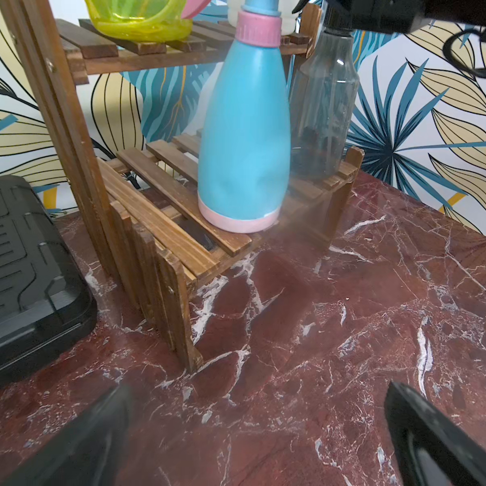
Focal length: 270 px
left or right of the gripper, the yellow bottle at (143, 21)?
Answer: For alignment with the yellow bottle at (143, 21), the direction of travel is left.
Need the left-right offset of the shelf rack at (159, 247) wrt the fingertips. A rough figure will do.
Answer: The side offset from the fingertips to the shelf rack at (159, 247) works out to 8 cm left.
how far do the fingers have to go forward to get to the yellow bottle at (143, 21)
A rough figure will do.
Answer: The gripper's remaining advance to be level with the yellow bottle at (143, 21) is 19 cm.
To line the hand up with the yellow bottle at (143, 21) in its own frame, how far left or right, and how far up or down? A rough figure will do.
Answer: In the gripper's frame, pointing the fingers straight at the yellow bottle at (143, 21) calls for a shift of 9 cm left and 13 cm up.
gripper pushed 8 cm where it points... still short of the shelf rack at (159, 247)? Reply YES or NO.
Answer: YES
